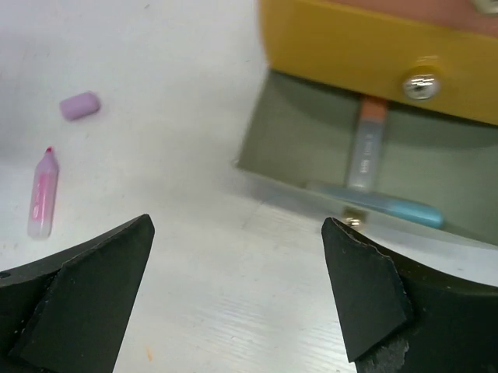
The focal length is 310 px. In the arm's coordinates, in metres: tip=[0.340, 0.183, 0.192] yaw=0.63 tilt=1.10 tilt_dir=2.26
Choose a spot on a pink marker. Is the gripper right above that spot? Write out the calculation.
Pink marker: pixel (47, 169)
Going straight down, the gripper lands at: (261, 241)
Error right in the picture ≈ -0.245 m
Error up in the picture ≈ 0.080 m
Picture right, in the arm's axes = (cos(yaw), sin(yaw)) = (cos(0.63), sin(0.63)) = (0.808, 0.589)
Picture up, in the arm's axes = (-sin(yaw), cos(yaw)) = (-0.589, 0.808)
Move = error right × picture right + error up × picture up = -0.245 × (0.808, 0.589) + 0.080 × (-0.589, 0.808) = (-0.245, -0.080) m
Target = tip + move = (0.340, 0.183) + (-0.245, -0.080) = (0.095, 0.103) m
Length of the move = √((-0.245)² + (-0.080)²) = 0.258 m
Lined up (within 0.02 m)? 0.258 ≥ 0.02, so no
